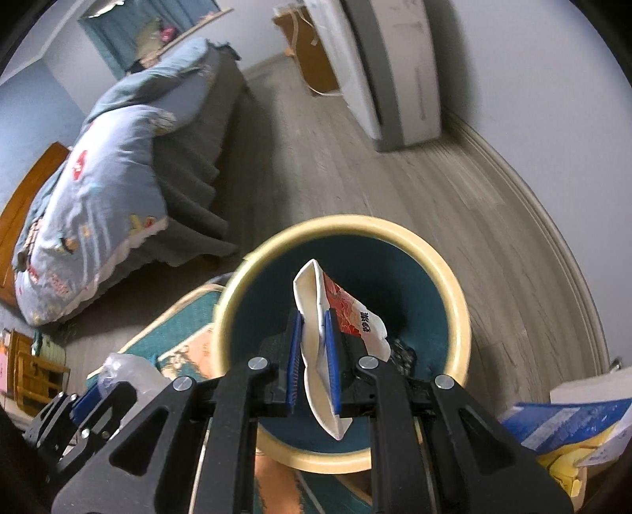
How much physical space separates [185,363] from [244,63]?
2.985 m

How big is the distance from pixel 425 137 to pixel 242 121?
104.7 centimetres

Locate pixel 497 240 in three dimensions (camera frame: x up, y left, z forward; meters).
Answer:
(0.042, -0.416, 0.431)

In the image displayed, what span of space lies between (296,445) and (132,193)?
1.462 feet

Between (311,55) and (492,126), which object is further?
(311,55)

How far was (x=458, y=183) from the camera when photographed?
0.536 meters

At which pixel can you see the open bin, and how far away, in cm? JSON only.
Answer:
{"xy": [454, 285], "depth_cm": 18.7}

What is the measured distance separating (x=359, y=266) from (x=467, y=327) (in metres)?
0.163

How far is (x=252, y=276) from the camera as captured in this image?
0.277m

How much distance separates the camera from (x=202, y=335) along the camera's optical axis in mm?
288

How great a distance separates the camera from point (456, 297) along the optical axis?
181 mm

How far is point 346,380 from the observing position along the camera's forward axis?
0.239ft

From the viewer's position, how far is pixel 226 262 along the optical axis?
674 millimetres

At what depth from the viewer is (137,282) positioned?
2.682ft

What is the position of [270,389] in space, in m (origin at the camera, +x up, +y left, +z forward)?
(-0.042, 0.014, 0.069)

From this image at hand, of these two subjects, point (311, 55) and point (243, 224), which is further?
point (311, 55)

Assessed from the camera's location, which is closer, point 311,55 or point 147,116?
point 147,116

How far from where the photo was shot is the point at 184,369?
10.83 inches
